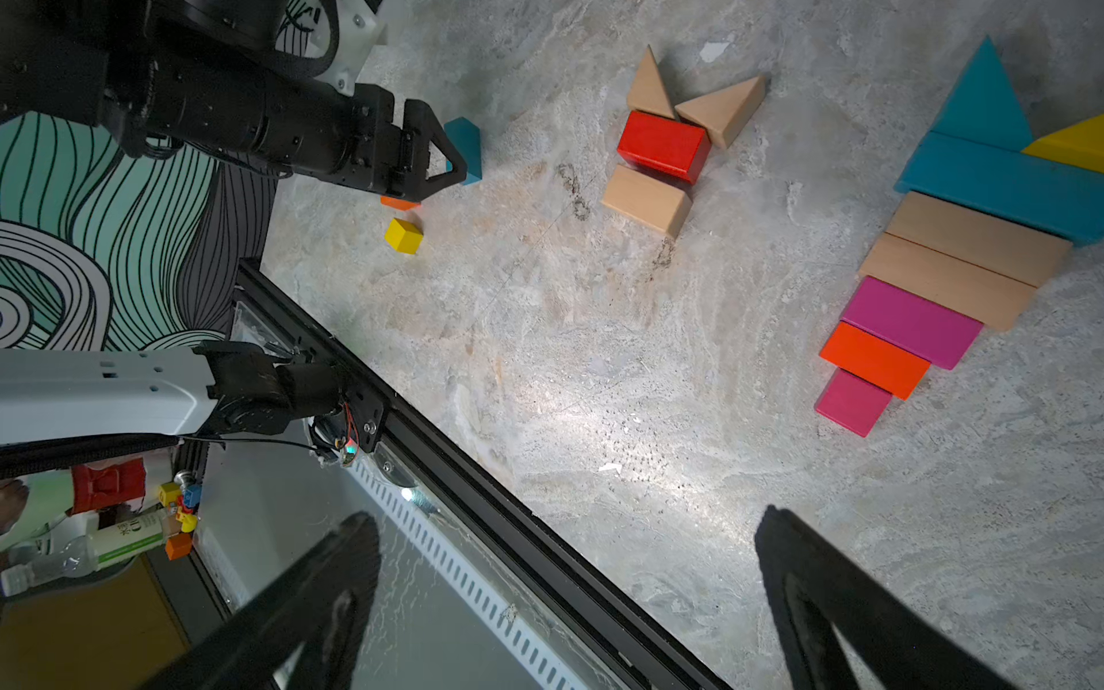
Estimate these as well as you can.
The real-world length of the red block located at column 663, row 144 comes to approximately 2.5in.
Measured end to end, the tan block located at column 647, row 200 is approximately 2.5in.
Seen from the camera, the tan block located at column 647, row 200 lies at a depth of 11.3in.
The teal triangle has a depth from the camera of 8.2in.
